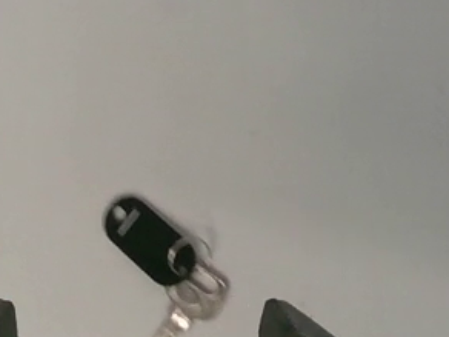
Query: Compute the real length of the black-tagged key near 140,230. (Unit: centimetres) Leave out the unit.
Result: 4.8
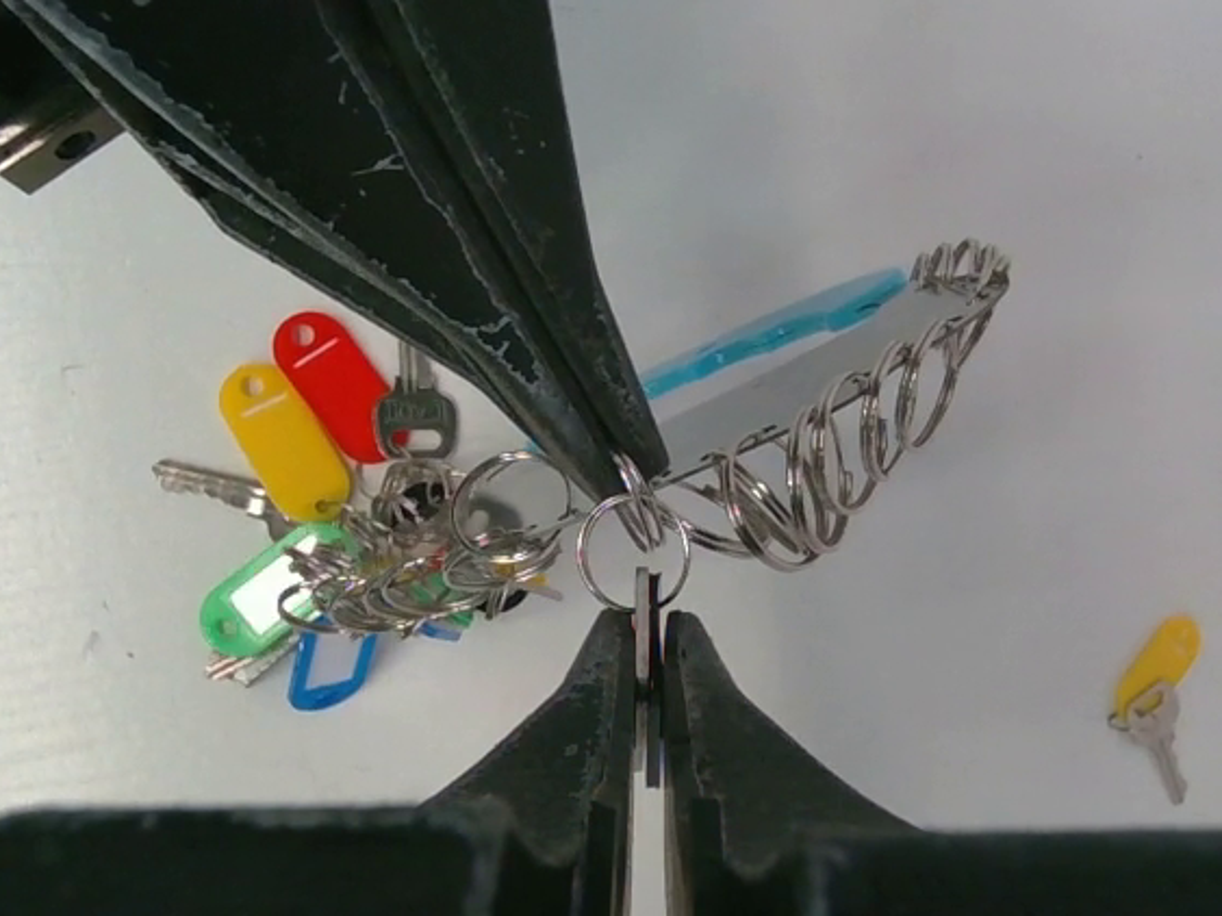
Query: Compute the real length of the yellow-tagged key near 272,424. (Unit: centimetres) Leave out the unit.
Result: 5.0
